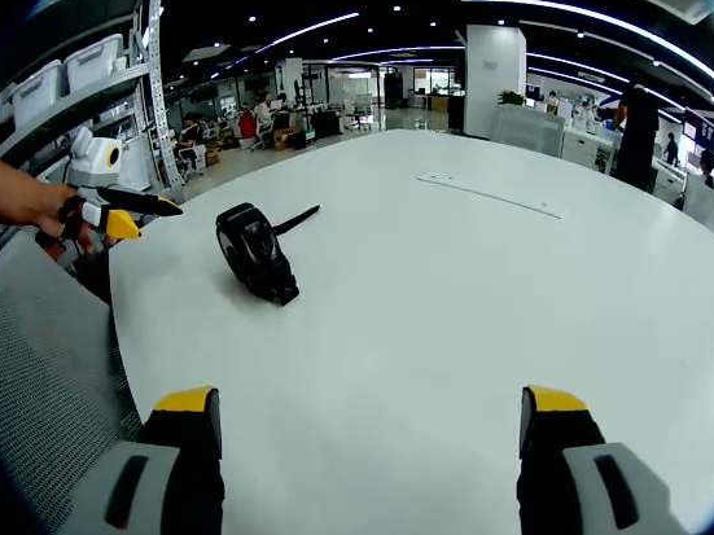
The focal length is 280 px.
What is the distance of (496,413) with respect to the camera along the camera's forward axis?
6.07 inches

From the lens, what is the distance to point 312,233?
374mm

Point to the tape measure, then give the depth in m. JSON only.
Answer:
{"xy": [253, 250], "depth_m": 0.246}

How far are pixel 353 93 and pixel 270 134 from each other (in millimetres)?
2287

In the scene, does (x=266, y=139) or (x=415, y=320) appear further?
(x=266, y=139)

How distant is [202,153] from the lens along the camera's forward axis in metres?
3.688

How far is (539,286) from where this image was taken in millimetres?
249

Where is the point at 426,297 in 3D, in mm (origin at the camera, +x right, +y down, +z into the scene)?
(67, 29, 257)

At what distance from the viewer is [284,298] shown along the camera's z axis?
263 millimetres

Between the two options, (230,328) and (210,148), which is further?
(210,148)

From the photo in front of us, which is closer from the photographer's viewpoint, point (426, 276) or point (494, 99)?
point (426, 276)

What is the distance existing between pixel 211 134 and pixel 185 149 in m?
2.067

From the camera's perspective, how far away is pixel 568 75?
359.0cm

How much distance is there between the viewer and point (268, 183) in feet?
1.938

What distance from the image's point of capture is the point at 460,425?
6.03 inches

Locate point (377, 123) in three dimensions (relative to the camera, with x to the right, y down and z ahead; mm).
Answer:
(390, -2915, 5000)

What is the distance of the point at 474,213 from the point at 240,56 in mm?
6843

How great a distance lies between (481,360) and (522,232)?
238mm
